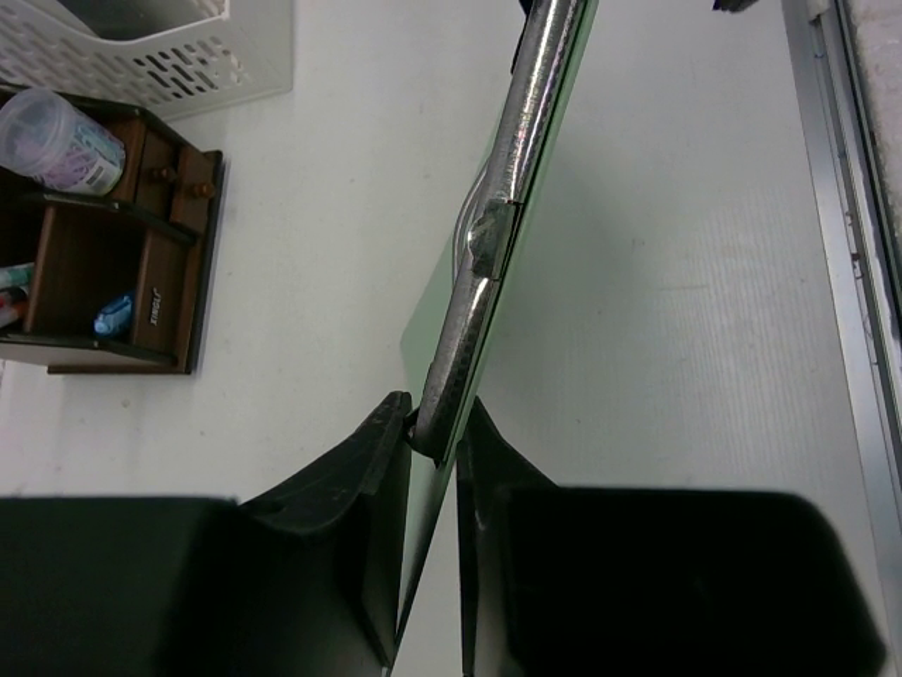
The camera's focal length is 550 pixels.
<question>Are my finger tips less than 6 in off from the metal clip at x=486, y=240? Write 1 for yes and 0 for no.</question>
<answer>1</answer>
